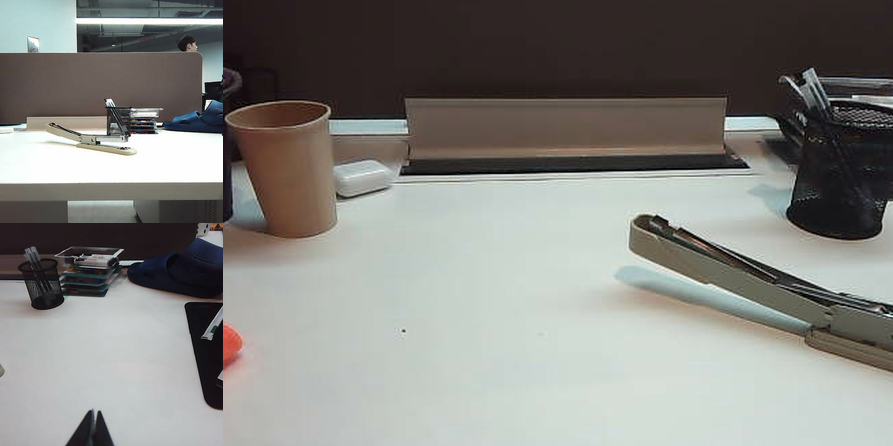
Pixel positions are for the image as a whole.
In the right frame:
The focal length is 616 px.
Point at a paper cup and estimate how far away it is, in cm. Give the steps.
Position in the image: (286, 166)
Endpoints: (277, 103), (287, 236)
Size in pixels = √((287 - 277)² + (236 - 103)²) = 133 px
Actual size ≈ 11.2 cm
Distance from the camera = focal length · actual size / size in pixels = 616 · 11.2 / 133 = 51.9 cm
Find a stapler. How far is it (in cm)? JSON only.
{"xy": [847, 320], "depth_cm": 38.4}
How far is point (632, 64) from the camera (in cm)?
73.5
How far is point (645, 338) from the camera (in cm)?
39.9
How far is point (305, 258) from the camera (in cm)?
47.6
